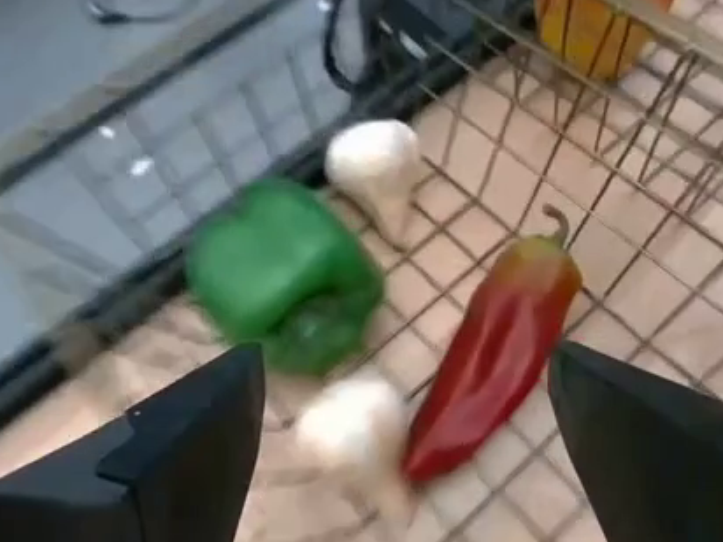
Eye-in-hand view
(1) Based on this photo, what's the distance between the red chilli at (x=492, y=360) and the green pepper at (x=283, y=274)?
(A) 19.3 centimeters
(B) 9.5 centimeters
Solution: (B)
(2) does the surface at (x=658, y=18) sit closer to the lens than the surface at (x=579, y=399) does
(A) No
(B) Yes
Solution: (A)
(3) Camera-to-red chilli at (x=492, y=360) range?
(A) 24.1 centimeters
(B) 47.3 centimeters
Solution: (A)
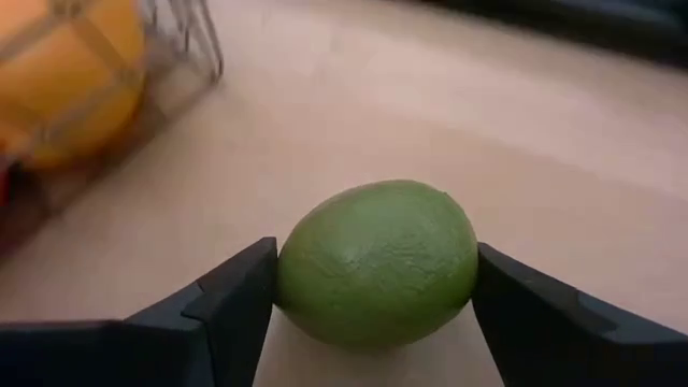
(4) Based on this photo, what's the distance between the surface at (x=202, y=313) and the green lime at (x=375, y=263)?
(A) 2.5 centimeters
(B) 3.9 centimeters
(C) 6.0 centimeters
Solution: (B)
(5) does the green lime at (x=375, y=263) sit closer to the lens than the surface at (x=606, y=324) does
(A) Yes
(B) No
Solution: (B)
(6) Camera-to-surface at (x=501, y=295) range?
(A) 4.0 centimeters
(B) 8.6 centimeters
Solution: (B)
